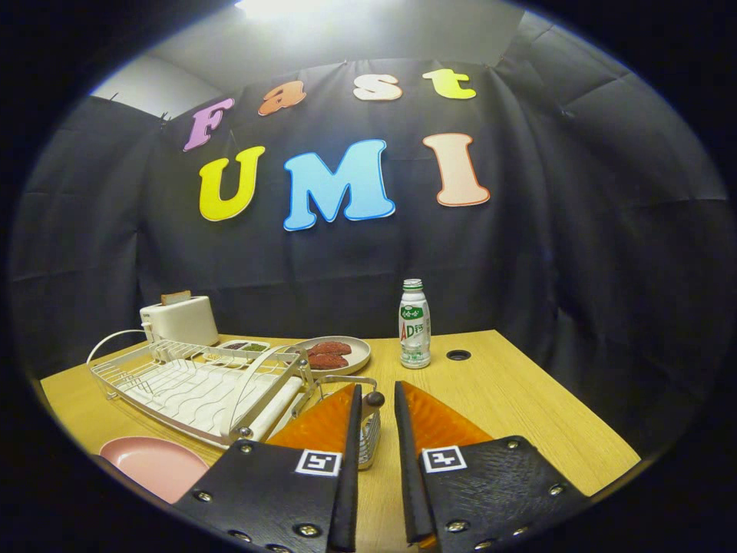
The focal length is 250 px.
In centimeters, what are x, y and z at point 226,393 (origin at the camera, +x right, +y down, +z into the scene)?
(-25.1, 23.0, 34.2)

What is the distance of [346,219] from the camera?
70.0 cm

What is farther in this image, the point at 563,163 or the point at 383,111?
the point at 383,111

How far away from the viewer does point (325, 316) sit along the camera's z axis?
71.6 centimetres

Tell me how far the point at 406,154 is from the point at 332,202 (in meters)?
0.279

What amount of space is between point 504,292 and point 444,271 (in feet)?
0.651

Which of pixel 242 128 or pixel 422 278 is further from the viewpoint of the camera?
pixel 242 128

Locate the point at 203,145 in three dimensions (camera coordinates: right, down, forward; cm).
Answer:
(-70.9, -65.2, 75.8)

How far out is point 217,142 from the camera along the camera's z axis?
2.466 ft

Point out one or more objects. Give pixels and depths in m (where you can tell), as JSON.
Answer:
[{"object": "toaster", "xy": [180, 319], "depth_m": 0.501}, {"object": "pink plate", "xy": [154, 465]}, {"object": "wooden table", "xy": [516, 399], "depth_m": 0.288}, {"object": "spoon", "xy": [374, 399]}, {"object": "bottle", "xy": [414, 324], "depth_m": 0.451}, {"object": "dish rack", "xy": [204, 388], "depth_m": 0.350}]

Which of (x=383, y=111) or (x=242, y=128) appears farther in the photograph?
(x=242, y=128)

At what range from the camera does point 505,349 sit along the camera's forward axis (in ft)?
1.632

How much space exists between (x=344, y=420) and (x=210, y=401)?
1.224ft

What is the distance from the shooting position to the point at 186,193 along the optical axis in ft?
2.502

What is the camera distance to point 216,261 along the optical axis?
2.469ft

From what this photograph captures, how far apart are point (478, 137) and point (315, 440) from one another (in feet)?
2.964

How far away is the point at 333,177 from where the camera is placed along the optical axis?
700 millimetres

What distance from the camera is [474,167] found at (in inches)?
25.58
